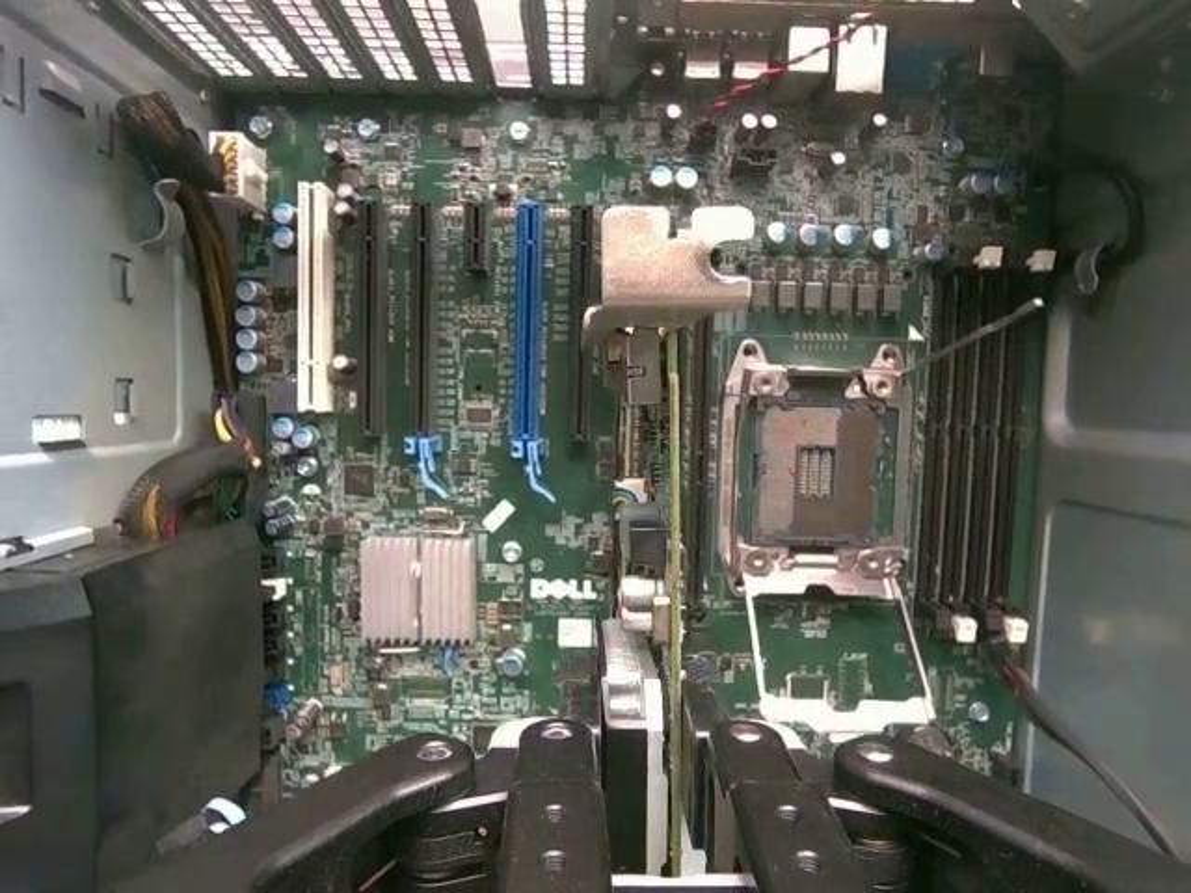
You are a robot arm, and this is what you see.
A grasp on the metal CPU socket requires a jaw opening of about 49mm.
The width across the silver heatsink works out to 45mm.
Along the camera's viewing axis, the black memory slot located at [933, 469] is 293mm out.
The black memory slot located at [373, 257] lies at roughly 276mm from the camera.
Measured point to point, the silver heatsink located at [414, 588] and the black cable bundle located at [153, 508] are 100mm apart.
